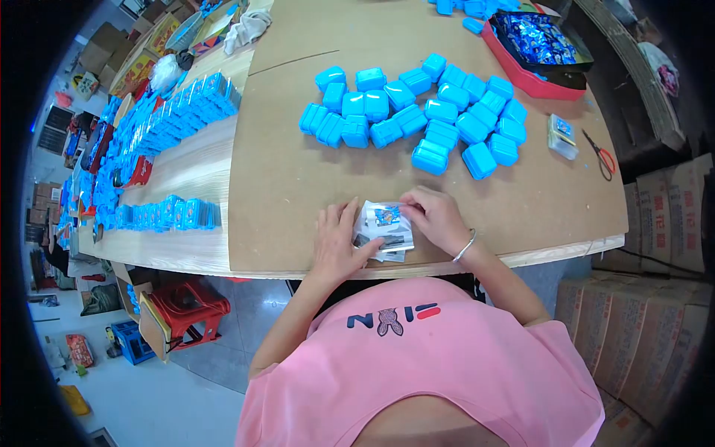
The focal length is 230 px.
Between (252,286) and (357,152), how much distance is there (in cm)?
113.0

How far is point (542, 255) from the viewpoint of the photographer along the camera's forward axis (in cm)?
37.1

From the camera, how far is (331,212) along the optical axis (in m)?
0.363

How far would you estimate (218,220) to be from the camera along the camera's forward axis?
0.437 meters

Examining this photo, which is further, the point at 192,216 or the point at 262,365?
the point at 192,216

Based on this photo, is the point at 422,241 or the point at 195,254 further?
the point at 195,254

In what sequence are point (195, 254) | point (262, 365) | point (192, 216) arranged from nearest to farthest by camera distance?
point (262, 365)
point (192, 216)
point (195, 254)

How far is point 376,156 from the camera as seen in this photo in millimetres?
411

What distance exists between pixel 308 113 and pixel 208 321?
4.265 feet

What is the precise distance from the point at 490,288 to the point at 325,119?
0.408 m

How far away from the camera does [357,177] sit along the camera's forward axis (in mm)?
409

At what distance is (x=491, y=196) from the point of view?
38.5 centimetres

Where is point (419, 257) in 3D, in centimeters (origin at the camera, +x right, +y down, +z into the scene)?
(8.2, 5.4, 39.2)

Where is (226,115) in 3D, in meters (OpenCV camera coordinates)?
(-0.375, -0.284, 0.451)

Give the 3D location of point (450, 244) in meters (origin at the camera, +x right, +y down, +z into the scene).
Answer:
(0.117, 0.028, 0.330)

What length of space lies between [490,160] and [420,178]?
131mm

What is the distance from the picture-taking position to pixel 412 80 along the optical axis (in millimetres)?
375

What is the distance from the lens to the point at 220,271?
17.10 inches

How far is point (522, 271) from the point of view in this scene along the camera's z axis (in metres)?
1.050

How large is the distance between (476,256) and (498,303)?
0.095 meters

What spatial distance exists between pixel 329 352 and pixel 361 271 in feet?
0.611

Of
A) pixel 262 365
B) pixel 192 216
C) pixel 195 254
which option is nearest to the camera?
pixel 262 365
